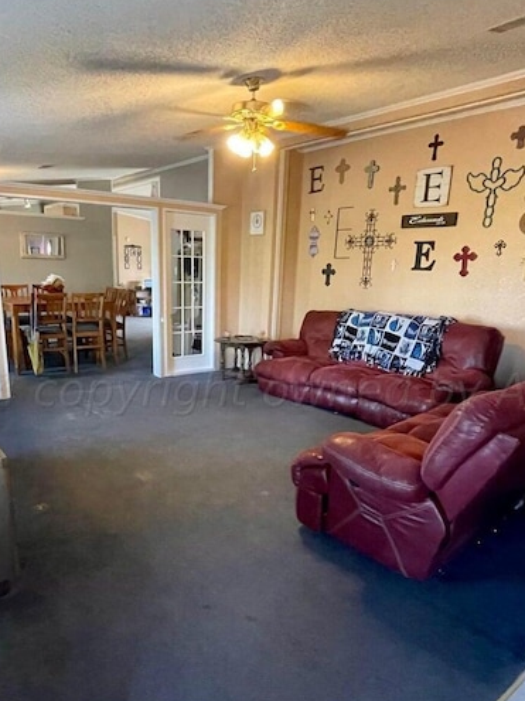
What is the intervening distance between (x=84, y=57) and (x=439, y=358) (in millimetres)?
3577

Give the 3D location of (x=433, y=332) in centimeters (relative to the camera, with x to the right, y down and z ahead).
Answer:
(152, -13, 467)

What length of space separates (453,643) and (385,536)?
0.49 meters

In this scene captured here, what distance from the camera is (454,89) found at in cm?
435

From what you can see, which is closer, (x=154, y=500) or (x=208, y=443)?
(x=154, y=500)

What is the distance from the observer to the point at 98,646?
1.75 metres

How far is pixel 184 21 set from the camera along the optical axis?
9.26ft

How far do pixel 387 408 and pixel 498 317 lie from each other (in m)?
1.27

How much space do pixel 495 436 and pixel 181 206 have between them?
476 centimetres

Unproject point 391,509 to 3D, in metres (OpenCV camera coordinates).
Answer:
(0.55, 0.70, 2.17)

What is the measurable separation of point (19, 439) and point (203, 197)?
13.2 ft

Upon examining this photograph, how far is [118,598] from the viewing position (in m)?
2.03

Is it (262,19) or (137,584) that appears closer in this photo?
(137,584)

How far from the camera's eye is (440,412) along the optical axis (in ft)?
10.6

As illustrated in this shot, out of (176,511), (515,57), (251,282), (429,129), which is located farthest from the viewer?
(251,282)

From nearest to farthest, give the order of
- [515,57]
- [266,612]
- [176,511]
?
[266,612] → [176,511] → [515,57]

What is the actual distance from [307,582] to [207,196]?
5282 millimetres

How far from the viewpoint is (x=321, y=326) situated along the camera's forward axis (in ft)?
18.4

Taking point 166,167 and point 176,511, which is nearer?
point 176,511

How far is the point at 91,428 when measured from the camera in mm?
4121

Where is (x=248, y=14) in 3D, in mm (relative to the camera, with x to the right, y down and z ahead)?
(-91, -1721, 2763)

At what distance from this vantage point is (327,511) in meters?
2.53

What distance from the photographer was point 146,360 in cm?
697
